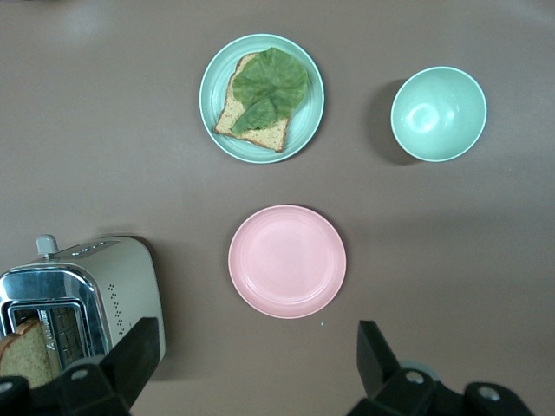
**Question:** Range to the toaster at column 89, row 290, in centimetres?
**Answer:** about 43.6 cm

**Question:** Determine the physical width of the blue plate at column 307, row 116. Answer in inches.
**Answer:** about 7.8 in

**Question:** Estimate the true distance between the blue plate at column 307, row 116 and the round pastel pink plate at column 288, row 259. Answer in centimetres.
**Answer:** about 24.3 cm

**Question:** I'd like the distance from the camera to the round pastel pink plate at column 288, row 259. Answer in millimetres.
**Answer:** about 586 mm

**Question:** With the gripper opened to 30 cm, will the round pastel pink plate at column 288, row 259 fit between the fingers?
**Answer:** yes

